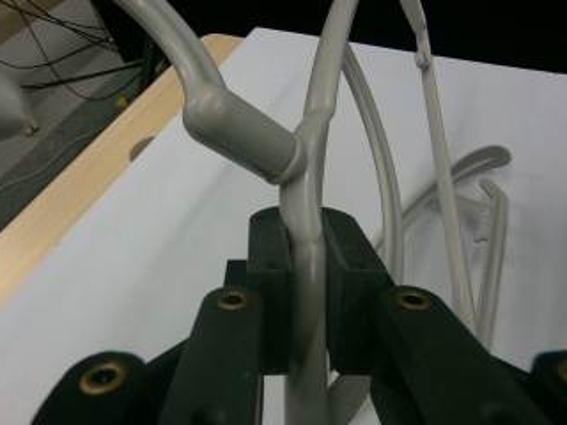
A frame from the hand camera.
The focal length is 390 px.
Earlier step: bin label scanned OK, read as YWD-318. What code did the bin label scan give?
YWD-318

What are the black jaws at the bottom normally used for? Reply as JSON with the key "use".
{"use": "gripping and holding objects"}

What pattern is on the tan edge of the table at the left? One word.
Woodgrain

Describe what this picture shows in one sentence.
Black gripper jaws are closed around a grey plastic rod-like piece, with more curved grey plastic pieces behind it on a white-topped table.

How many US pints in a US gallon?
8 pints

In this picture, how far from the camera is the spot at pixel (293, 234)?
~0.086 meters.

